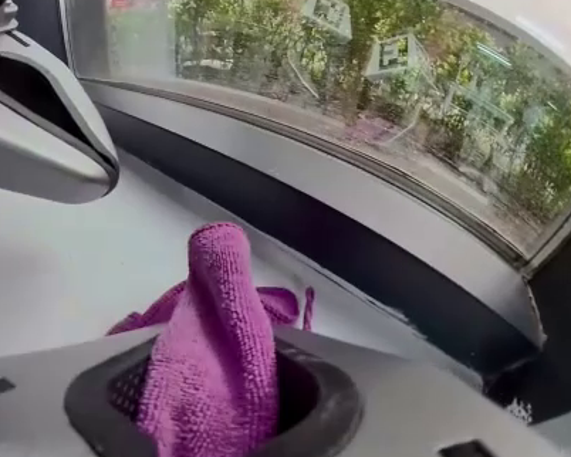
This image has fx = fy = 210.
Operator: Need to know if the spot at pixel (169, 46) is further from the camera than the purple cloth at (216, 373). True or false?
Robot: True
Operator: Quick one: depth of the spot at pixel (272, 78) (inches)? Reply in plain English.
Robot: From where the picture was taken, the spot at pixel (272, 78) is about 7.2 in away.
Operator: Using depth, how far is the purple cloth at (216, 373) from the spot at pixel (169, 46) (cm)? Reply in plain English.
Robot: The direct distance between the purple cloth at (216, 373) and the spot at pixel (169, 46) works out to 34.7 cm.
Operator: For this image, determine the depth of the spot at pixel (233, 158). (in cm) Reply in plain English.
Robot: Looking through the camera, the spot at pixel (233, 158) is about 13.9 cm away.
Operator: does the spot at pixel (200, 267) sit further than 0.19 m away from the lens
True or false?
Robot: False
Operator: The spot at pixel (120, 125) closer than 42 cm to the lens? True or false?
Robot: True
